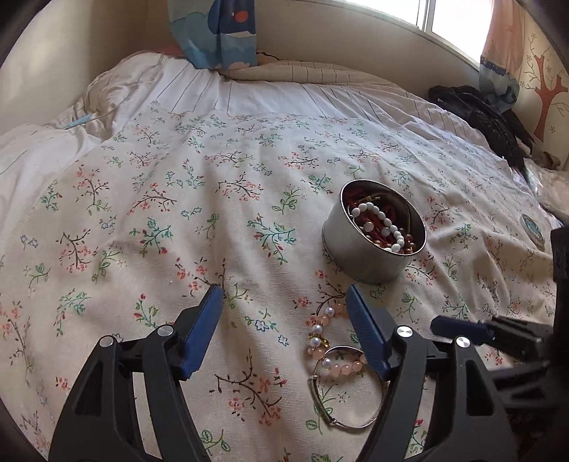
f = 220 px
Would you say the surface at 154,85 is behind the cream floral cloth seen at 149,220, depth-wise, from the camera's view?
yes
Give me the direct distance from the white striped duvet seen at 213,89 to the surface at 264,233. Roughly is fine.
57 cm
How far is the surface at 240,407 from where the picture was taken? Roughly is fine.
11 cm
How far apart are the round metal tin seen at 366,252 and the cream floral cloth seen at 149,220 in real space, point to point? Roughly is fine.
20 cm
